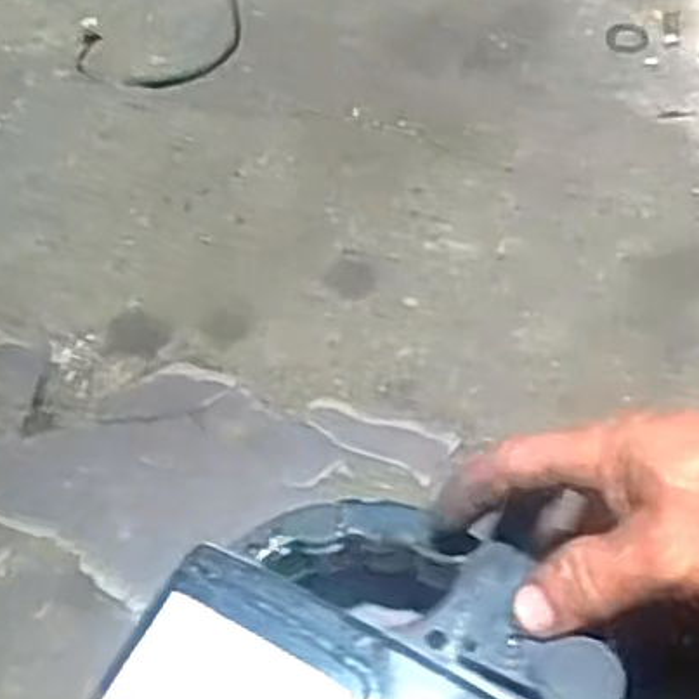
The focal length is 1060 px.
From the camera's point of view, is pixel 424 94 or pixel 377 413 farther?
pixel 424 94

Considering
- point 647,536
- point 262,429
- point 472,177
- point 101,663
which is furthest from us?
point 472,177

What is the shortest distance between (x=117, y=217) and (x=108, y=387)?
5.30 inches

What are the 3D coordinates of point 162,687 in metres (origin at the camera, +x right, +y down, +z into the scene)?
(-0.065, 0.116, 0.374)

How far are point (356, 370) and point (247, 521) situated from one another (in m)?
0.10

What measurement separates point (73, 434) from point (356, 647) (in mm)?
234

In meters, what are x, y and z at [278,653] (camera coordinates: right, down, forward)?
(-0.025, 0.105, 0.375)

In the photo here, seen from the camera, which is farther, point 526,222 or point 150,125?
point 150,125

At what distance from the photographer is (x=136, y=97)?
740mm

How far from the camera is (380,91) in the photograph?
730mm

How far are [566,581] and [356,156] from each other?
1.276ft

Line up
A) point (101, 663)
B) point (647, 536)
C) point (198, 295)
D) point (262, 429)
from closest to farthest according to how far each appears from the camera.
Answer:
1. point (647, 536)
2. point (101, 663)
3. point (262, 429)
4. point (198, 295)

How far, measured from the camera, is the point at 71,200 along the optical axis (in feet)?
2.18

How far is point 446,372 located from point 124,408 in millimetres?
168

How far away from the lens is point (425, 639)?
37.9 cm

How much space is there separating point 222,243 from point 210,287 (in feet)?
0.12

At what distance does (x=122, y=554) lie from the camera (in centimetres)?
50.7

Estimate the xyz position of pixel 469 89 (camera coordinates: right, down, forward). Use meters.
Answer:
(0.082, -0.179, 0.723)

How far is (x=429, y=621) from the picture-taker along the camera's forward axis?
383 mm

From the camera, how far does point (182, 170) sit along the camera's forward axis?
0.68 m

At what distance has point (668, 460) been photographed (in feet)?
1.11

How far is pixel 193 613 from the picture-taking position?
0.39m

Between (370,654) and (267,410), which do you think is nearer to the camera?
(370,654)
